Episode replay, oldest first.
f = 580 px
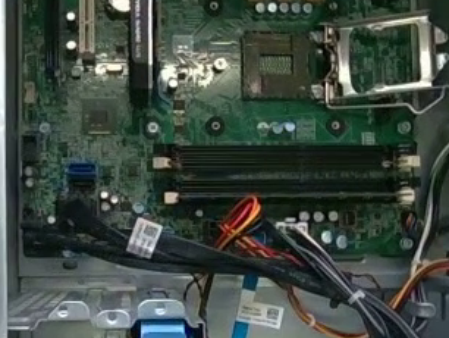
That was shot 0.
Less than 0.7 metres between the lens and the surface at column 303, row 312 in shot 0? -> yes
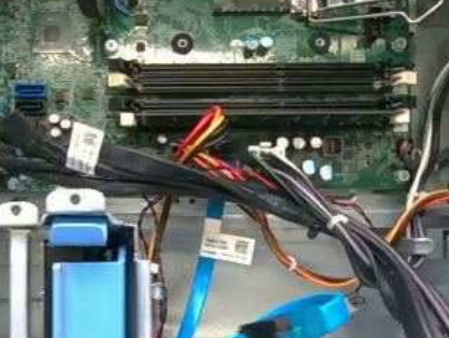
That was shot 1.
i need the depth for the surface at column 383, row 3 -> 0.332 metres
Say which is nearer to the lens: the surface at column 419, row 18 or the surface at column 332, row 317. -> the surface at column 332, row 317
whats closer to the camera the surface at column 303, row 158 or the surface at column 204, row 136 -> the surface at column 204, row 136
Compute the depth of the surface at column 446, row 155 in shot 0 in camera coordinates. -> 0.383 metres
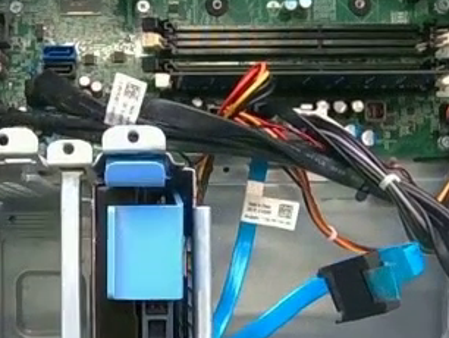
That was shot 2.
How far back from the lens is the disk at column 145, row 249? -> 0.158 metres
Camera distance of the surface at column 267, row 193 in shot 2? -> 0.266 metres
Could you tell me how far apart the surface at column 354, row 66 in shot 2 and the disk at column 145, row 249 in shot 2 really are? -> 0.190 metres
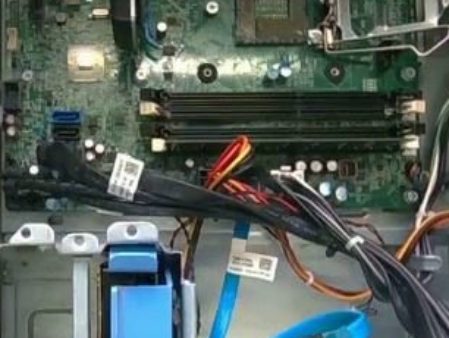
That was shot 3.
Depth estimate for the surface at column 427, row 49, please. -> 0.355 metres
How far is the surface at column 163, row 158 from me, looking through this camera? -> 0.340 metres
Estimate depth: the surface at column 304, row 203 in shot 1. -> 0.264 metres
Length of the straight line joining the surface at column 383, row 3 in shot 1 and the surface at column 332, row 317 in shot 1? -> 0.212 metres
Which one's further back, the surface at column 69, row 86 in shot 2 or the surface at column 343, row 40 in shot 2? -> the surface at column 343, row 40 in shot 2
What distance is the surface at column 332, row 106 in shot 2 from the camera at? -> 0.314 metres
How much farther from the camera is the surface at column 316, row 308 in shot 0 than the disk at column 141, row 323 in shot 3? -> 0.183 metres
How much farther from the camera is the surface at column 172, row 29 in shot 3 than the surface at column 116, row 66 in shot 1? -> 0.051 metres
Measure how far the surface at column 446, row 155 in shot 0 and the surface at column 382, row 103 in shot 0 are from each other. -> 0.051 metres
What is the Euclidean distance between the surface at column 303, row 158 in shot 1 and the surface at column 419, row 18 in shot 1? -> 0.090 metres
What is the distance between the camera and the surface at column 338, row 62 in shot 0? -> 0.376 metres
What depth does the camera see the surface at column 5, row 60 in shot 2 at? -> 0.293 metres
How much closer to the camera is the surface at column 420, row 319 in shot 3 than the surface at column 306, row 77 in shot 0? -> 0.119 metres
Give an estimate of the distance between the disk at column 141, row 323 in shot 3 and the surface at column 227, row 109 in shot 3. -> 0.174 metres
